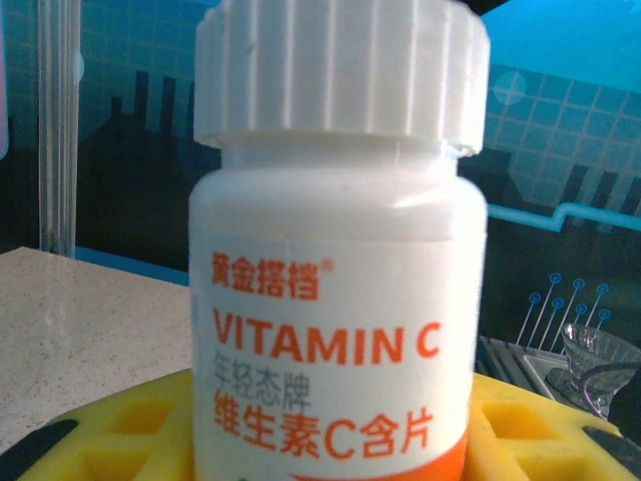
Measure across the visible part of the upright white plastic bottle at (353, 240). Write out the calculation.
Actual span ≈ 4.0 cm
Edges: (189, 240), (485, 240)
Span in the image = 485 − 189 = 296 px
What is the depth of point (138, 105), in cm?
60.1
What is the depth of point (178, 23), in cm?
56.2
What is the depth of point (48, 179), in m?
0.619
